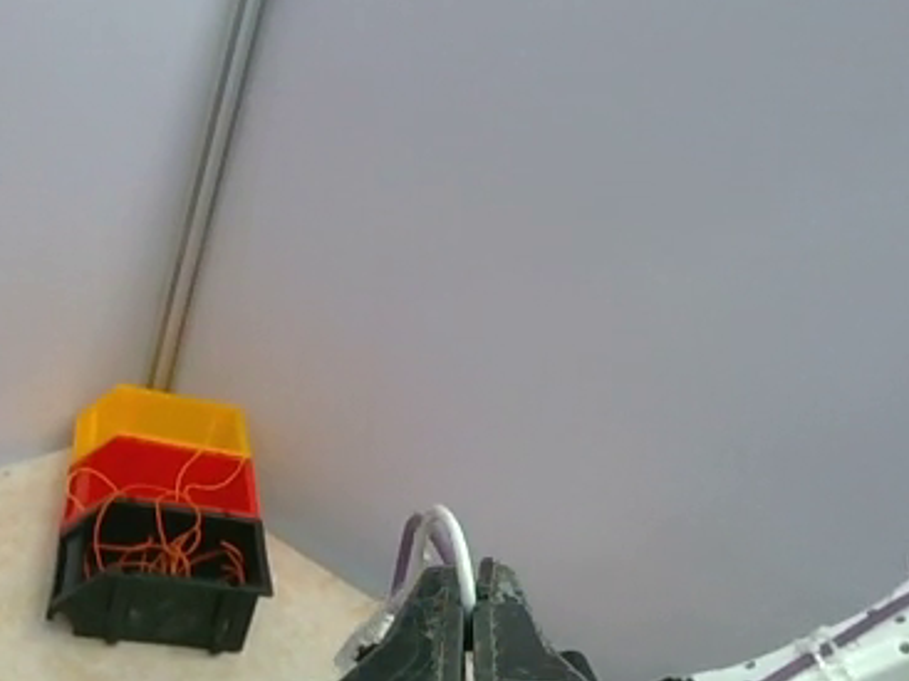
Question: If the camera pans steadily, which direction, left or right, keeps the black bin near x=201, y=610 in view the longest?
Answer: left

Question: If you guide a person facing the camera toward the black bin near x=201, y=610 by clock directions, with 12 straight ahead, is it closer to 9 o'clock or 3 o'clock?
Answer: 3 o'clock

